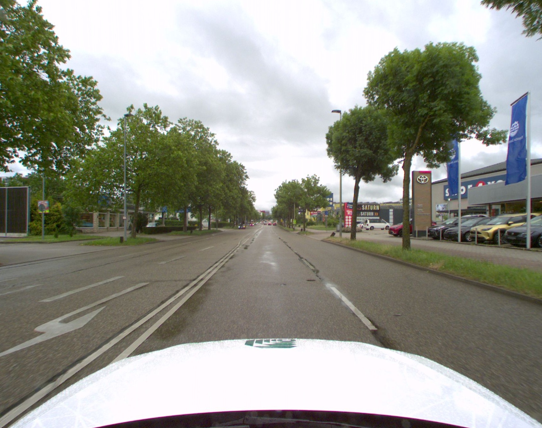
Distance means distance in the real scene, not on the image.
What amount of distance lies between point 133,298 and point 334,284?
15.0 feet

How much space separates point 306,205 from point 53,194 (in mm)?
33129

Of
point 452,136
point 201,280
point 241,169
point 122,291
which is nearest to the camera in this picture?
point 122,291

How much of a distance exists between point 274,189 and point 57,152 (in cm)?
6201

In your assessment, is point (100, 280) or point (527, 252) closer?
point (100, 280)

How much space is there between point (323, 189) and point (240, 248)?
89.0 feet

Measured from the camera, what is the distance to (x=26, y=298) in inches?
262

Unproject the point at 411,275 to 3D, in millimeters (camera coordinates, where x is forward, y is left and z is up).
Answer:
(8699, -3923, -1692)

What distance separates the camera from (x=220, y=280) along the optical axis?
831 centimetres

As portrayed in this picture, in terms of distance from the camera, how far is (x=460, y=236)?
1886cm

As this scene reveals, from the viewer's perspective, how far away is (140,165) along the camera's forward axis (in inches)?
1027

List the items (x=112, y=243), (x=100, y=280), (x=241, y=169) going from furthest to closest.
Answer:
(x=241, y=169), (x=112, y=243), (x=100, y=280)

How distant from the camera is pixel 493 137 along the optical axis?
1065cm

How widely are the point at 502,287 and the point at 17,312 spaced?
945 centimetres

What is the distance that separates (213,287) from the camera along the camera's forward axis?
7471 mm

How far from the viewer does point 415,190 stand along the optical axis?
86.5ft

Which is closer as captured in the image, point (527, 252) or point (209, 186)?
point (527, 252)

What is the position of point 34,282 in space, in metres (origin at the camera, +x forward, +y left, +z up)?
(8.52, 6.62, -1.91)

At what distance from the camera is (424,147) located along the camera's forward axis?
14843 mm

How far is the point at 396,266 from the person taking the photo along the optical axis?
1030cm

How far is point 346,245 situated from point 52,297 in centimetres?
1551

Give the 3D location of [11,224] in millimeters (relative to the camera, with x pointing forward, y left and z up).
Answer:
(30218, 25699, -1048)

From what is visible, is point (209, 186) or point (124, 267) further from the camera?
point (209, 186)
